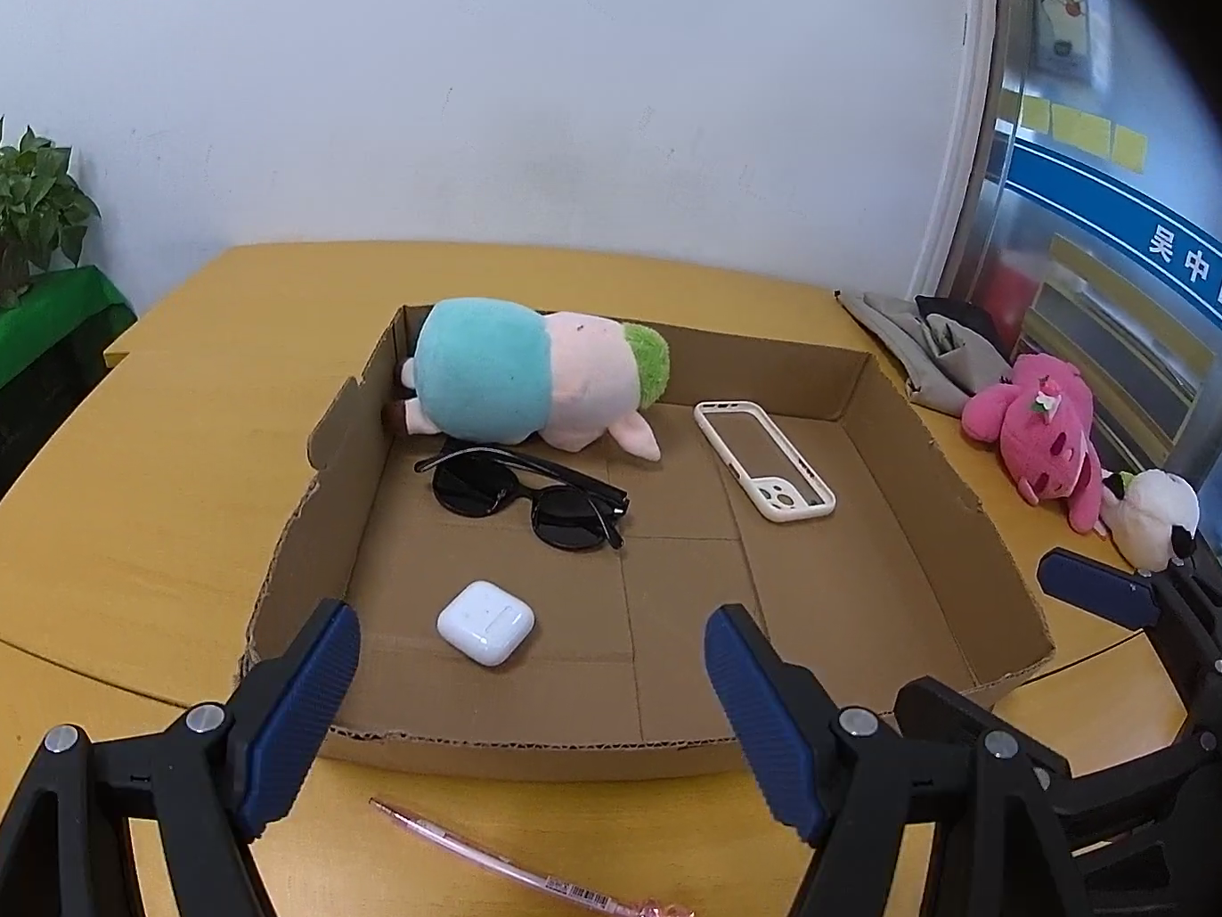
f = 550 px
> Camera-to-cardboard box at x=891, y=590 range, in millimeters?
332
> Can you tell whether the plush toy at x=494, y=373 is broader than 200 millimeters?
no
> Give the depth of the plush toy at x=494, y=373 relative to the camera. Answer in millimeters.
352
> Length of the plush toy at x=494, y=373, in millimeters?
185
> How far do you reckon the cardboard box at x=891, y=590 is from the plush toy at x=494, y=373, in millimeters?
325
